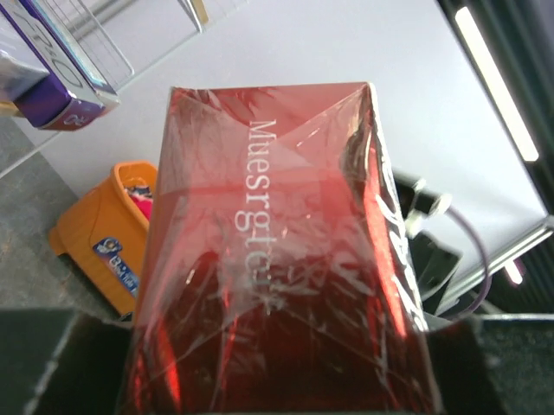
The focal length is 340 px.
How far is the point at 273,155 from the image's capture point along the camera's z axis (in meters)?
0.084

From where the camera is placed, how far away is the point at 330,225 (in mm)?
73

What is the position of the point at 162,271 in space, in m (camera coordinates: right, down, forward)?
(-0.025, 0.013, 0.071)

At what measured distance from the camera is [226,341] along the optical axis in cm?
6.3

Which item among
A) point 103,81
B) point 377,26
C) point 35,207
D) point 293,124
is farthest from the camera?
point 377,26

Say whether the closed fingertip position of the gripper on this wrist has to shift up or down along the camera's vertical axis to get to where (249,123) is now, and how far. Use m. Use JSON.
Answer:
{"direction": "up", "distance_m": 0.042}

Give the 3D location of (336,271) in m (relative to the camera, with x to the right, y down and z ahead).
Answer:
(0.011, 0.013, 0.067)

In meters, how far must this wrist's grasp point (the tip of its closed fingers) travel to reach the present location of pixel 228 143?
0.072

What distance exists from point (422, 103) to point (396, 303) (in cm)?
87.3

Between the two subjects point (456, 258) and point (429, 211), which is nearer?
point (456, 258)

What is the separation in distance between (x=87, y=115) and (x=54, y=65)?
4.2 cm

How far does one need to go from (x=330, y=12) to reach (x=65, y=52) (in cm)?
65.0

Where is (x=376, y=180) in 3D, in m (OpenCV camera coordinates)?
(0.022, -0.007, 0.079)

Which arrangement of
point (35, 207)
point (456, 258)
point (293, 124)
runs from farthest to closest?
point (35, 207), point (456, 258), point (293, 124)

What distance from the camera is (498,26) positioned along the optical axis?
215.6cm

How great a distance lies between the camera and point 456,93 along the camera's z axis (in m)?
0.829

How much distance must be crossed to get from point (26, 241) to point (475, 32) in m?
2.804

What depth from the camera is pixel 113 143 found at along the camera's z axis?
2.534 feet

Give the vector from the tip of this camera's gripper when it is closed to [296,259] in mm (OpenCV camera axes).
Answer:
(5, -8, -80)

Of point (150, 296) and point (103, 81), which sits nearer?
point (150, 296)

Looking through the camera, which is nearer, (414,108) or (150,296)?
(150,296)

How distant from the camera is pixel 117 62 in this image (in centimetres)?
74.1

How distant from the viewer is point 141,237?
55.4 cm

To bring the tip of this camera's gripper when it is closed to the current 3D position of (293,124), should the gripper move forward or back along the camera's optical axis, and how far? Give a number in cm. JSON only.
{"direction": "back", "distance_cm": 6.0}

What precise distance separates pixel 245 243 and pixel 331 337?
0.085 feet

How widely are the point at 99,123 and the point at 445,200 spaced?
2.425 feet

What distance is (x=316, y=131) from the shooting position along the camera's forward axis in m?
0.087
